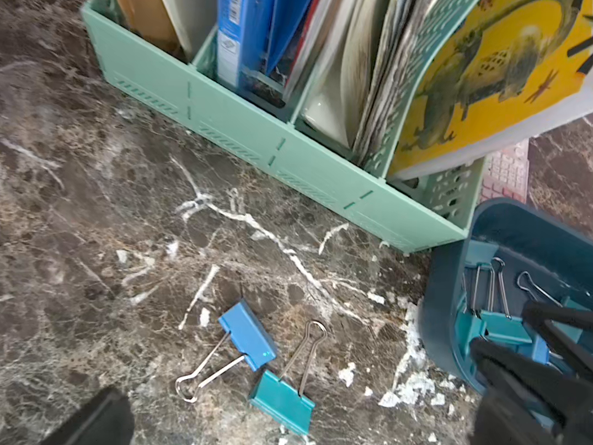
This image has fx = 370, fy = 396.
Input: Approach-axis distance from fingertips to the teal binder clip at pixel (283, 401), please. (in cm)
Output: 13.5
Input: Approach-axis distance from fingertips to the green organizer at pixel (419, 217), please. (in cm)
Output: 19.9
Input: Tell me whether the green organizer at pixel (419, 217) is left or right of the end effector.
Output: right
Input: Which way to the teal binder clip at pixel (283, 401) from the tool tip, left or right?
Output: left
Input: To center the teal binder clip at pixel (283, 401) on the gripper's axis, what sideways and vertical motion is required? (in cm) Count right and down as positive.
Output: [-1.2, 18.4]
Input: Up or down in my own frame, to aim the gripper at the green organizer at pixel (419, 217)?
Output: down
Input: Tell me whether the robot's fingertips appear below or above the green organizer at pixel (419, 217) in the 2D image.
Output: below
